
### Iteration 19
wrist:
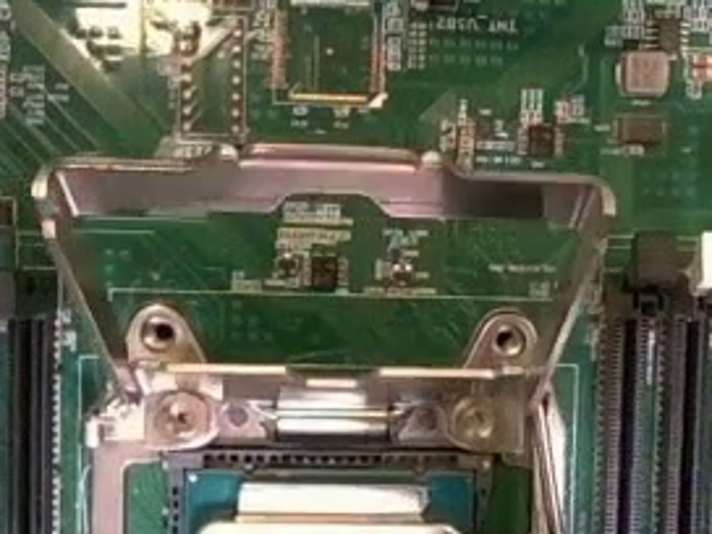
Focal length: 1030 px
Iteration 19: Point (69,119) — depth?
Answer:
16.6 cm, roughly.

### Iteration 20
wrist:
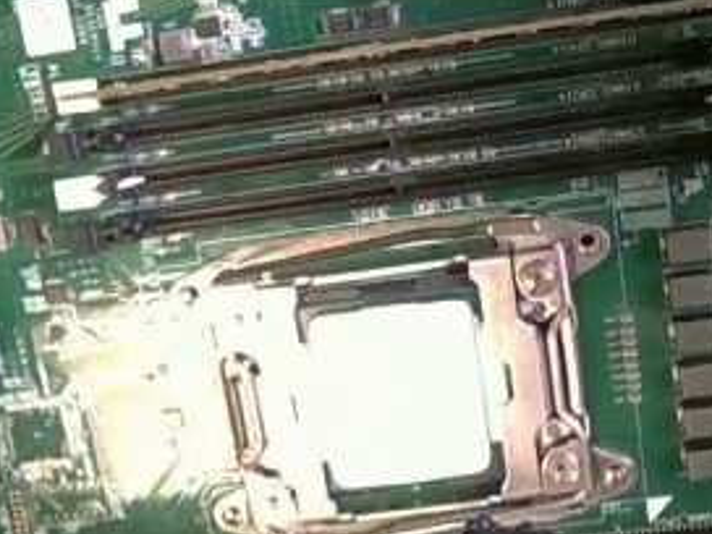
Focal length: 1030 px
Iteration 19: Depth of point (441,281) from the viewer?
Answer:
The camera is 16.7 cm from point (441,281).
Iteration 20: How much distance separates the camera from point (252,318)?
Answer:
Its depth is about 24.1 cm.
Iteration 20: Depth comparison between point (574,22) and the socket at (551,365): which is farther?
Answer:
The socket at (551,365).
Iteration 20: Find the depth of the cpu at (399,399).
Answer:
It's 23.8 cm away.
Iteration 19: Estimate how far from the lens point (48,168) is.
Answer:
Roughly 16.6 cm.
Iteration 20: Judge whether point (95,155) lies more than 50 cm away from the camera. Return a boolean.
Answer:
false
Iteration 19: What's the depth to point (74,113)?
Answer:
It's roughly 16.6 cm from the lens.
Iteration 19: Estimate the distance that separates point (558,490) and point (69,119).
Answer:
It's about 9.9 cm.
